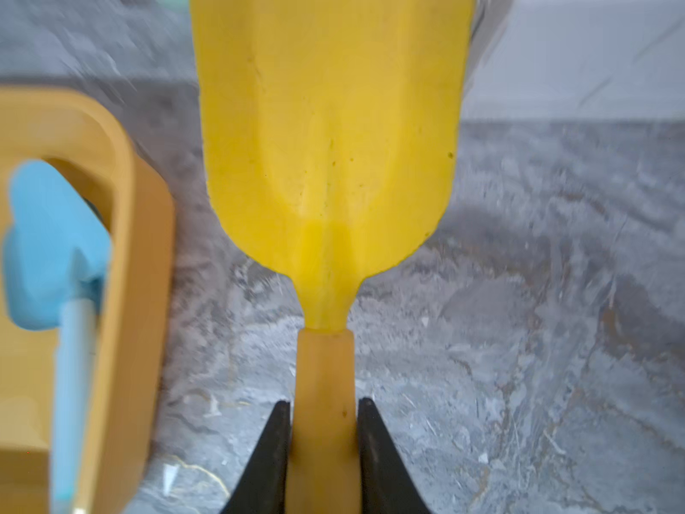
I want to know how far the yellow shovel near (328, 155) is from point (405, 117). 28 millimeters
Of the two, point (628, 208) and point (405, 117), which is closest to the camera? Point (405, 117)
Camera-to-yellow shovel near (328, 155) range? 100 millimeters
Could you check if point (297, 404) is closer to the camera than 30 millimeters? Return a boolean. False
